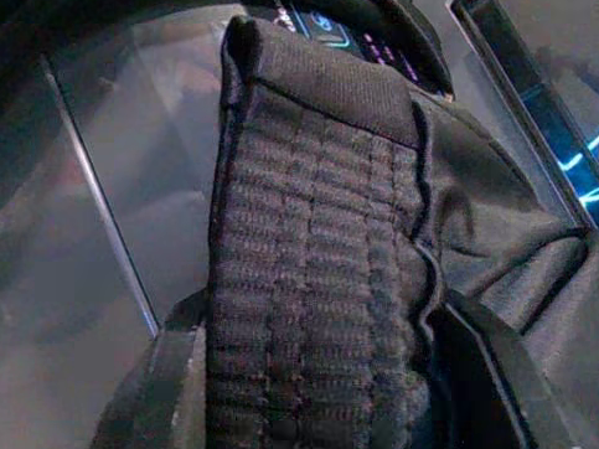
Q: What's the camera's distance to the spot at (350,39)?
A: 17.4 cm.
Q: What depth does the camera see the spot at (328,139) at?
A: 10.3 cm.
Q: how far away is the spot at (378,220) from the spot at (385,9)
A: 11.2 cm.
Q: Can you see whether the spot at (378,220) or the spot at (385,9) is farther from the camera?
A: The spot at (385,9).
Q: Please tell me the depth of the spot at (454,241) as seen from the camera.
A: 12.4 cm.
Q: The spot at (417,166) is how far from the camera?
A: 11.5 cm.
